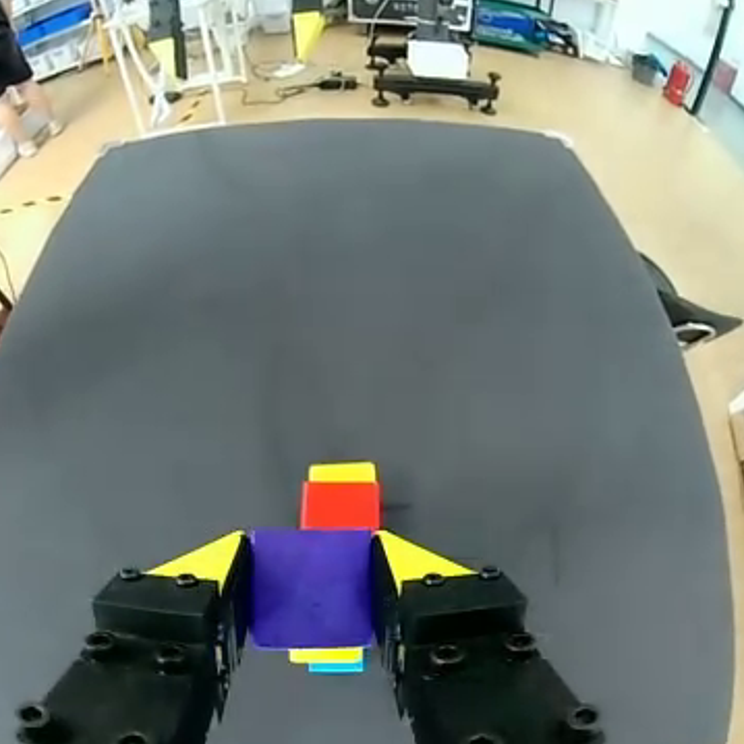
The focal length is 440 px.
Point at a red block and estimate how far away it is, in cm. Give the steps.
Pixel: (328, 506)
Opposite edges: (301, 505), (378, 505)
Size in pixels = 378 − 301 = 77 px
Actual size ≈ 2.9 cm
Distance = focal length × actual size ÷ size in pixels = 440 × 2.9 ÷ 77 = 16.6 cm
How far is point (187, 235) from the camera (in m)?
0.407
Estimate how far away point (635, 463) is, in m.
0.266
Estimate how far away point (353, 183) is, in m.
0.431
